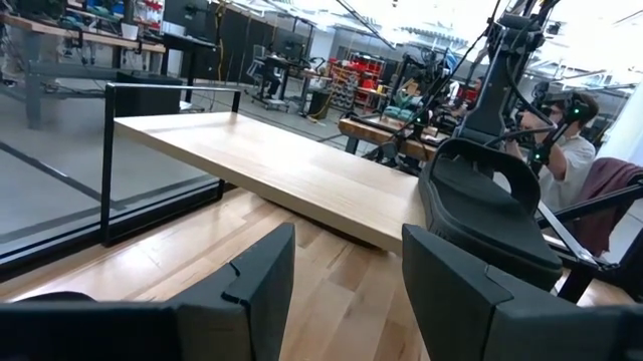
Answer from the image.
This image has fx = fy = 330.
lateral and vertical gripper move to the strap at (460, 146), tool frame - Right 13 centimeters, down 2 centimeters
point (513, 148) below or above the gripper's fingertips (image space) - Above
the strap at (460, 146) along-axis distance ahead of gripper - 23 centimeters
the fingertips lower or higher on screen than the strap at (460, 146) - Lower
